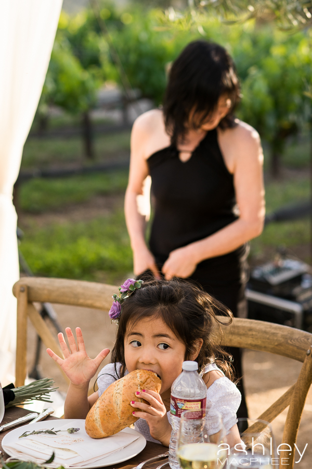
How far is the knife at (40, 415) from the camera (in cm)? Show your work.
Opposite edges: (29, 424), (52, 407)
Actual size parallel to the image plane ≈ 5.7 cm
Apparent size = √((52 - 29)² + (424 - 407)²) = 29 px
Focal length ≈ 1130 px
Distance from the camera = focal length · actual size / apparent size = 1130 · 5.7 / 29 = 222.1 cm
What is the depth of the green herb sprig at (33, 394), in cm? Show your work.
Opposite edges: (3, 394), (58, 387)
Actual size parallel to the image plane ≈ 11.3 cm
Apparent size = √((58 - 3)² + (394 - 387)²) = 55 px
Distance from the camera = focal length · actual size / apparent size = 1130 · 11.3 / 55 = 232.2 cm
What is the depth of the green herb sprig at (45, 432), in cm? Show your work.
Opposite edges: (22, 434), (80, 429)
Actual size parallel to the image plane ≈ 11.1 cm
Apparent size = √((80 - 22)² + (434 - 429)²) = 58 px
Distance from the camera = focal length · actual size / apparent size = 1130 · 11.1 / 58 = 216.3 cm
